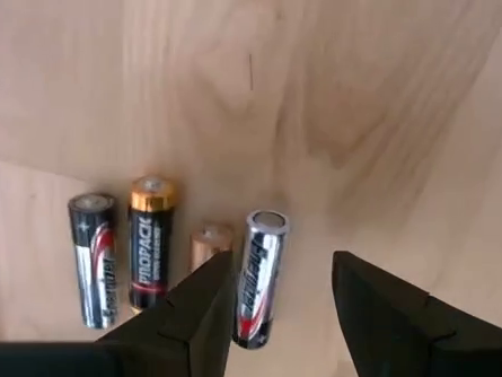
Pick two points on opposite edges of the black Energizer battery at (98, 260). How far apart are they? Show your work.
Physical size ≈ 1.2 cm
Edge pixels: (76, 261), (114, 260)
Size in pixels = √((114 − 76)² + (261 − 260)²) = 38 px
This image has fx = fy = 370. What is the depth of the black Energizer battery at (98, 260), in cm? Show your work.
Distance = focal length × physical size / size in pixels = 370 × 1.2 / 38 = 11.7 cm
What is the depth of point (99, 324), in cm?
12.8
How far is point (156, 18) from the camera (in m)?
0.095
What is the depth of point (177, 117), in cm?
10.6
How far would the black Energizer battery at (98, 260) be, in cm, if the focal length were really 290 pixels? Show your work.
Distance = focal length × physical size / size in pixels = 290 × 1.2 / 38 = 9.2 cm
